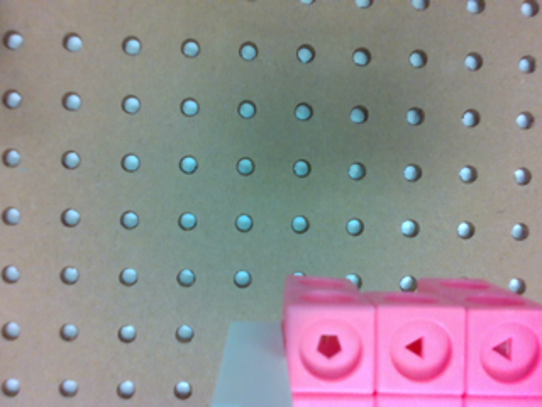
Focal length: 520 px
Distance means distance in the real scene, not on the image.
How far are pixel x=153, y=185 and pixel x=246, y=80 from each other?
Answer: ~6.2 cm
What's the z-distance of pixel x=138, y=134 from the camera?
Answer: ~22.8 cm
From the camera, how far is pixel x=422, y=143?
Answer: ~23.7 cm
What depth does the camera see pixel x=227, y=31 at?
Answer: ~22.9 cm
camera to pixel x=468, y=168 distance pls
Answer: ~24.0 cm
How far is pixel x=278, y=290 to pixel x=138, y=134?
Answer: ~9.3 cm
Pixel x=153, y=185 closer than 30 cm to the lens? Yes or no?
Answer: Yes
